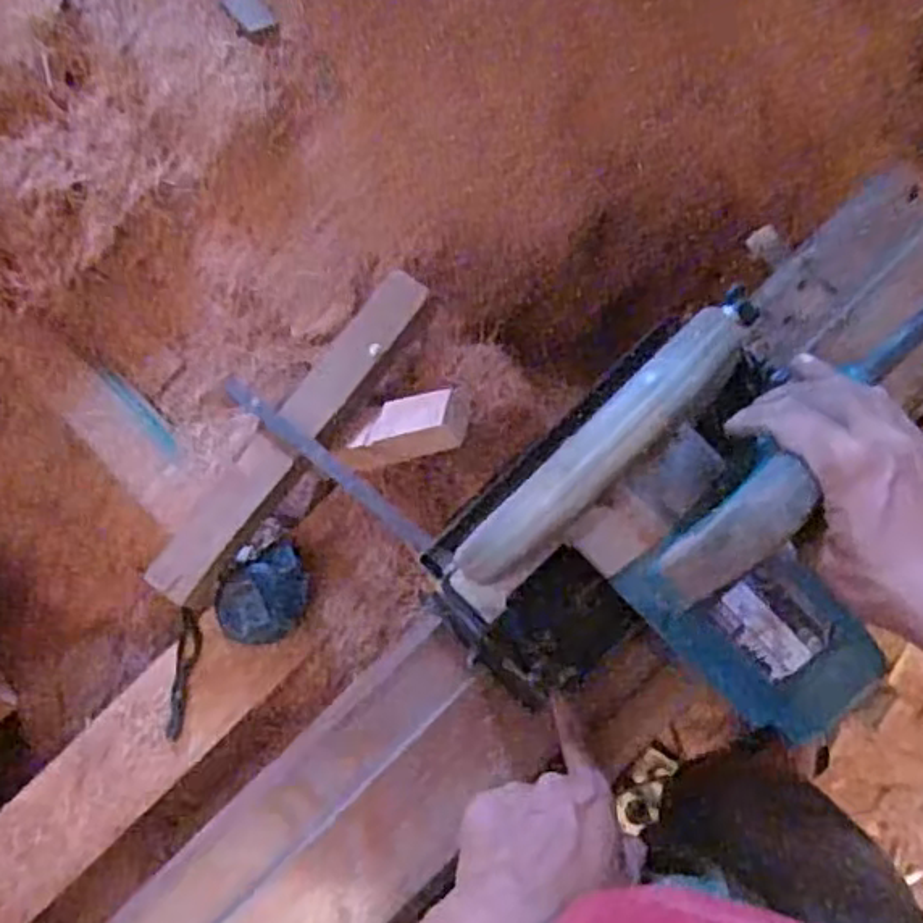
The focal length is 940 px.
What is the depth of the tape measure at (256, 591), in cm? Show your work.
Endpoints: (272, 542), (272, 643)
Real size ≈ 7.1 cm
Apparent size = 643 - 542 = 101 px
Depth = focal length · real size / apparent size = 940 · 7.1 / 101 = 66.1 cm
